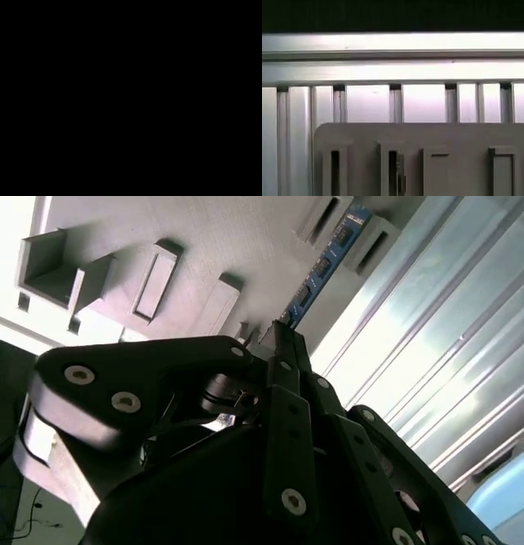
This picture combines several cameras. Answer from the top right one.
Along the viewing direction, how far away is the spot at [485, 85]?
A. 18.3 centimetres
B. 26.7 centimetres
B
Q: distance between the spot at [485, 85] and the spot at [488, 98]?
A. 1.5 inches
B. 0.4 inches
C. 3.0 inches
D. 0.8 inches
B
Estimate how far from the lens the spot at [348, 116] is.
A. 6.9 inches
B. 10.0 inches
B
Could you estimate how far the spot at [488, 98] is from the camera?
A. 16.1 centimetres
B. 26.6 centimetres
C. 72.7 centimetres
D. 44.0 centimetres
B
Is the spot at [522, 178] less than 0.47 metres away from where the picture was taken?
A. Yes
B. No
A
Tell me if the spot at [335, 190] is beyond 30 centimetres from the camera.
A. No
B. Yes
A
